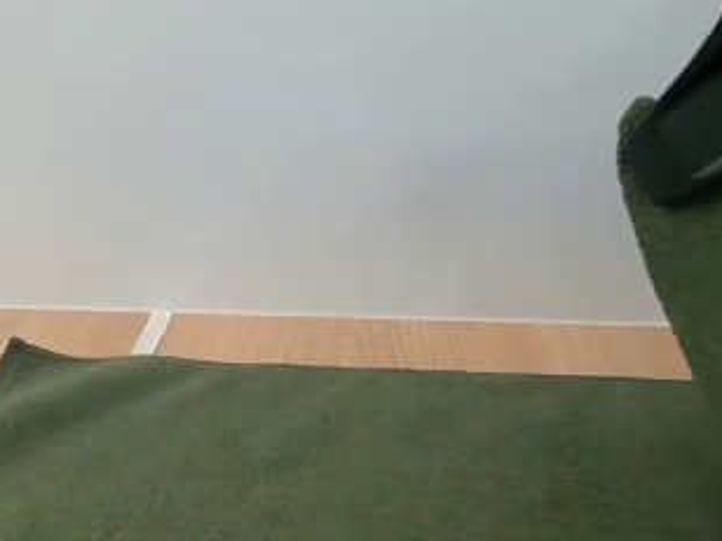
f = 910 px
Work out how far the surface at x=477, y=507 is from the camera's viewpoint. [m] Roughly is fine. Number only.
0.34

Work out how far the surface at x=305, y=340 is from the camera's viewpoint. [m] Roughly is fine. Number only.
0.47

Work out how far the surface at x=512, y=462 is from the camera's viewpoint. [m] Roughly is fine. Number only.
0.37

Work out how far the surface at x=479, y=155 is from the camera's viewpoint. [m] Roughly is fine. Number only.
0.46

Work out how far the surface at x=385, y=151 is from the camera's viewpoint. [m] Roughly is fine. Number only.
0.46

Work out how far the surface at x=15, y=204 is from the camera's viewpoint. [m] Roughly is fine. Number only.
0.49

